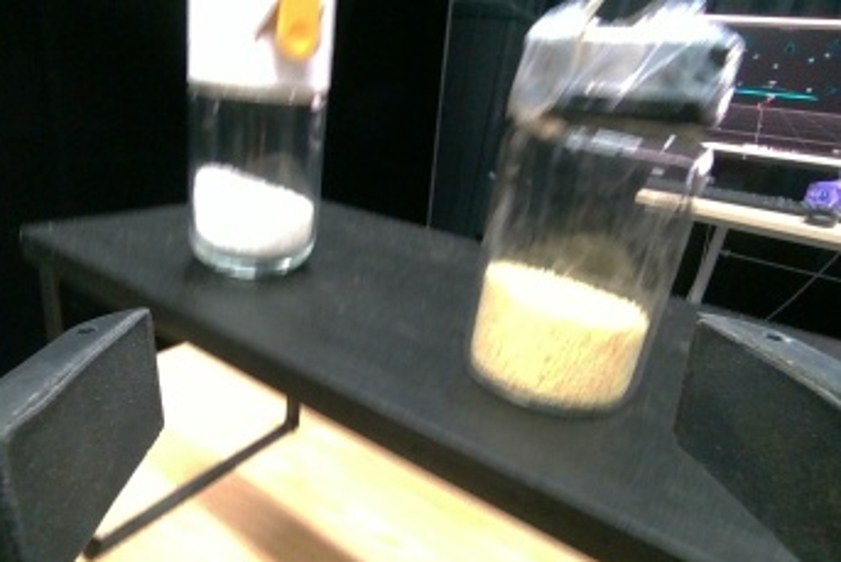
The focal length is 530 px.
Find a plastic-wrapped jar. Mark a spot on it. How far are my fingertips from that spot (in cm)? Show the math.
Where the fingertips would meet: pixel (408, 320), depth: about 11.2 cm
Plastic-wrapped jar: pixel (604, 168), depth: about 13.9 cm
Ahead = object depth - fingertip depth = 13.9 - 11.2 = 2.7 cm
Right of the fingertips: about 5.4 cm
Down from the fingertips: about -3.8 cm
Distance = sqrt(ahead^2 + right^2 + down^2) = sqrt(2.7^2 + 5.4^2 + (-3.8)^2) = 7.1 cm
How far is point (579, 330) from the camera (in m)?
0.15
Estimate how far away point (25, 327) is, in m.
1.10
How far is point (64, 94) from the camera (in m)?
1.02
